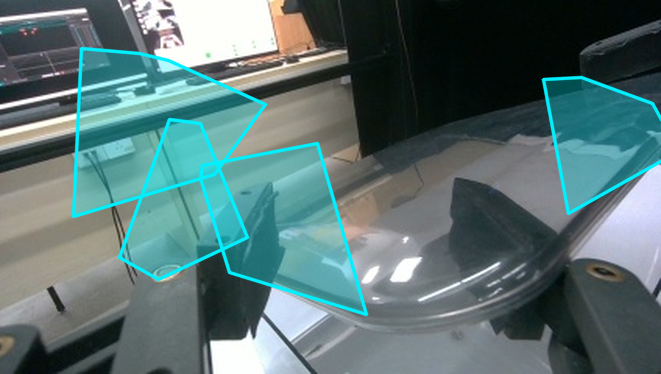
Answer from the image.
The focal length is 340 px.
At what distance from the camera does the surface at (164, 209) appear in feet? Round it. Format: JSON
{"value_ft": 4}

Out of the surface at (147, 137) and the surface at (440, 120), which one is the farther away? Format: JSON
{"value": "surface at (440, 120)"}

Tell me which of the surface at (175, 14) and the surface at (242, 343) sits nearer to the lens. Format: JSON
{"value": "surface at (242, 343)"}

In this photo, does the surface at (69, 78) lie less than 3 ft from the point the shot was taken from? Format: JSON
{"value": false}

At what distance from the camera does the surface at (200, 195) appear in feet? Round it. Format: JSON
{"value_ft": 5}

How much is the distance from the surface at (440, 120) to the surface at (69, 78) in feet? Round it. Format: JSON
{"value_ft": 5}

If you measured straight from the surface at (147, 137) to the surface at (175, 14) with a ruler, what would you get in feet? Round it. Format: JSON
{"value_ft": 2}

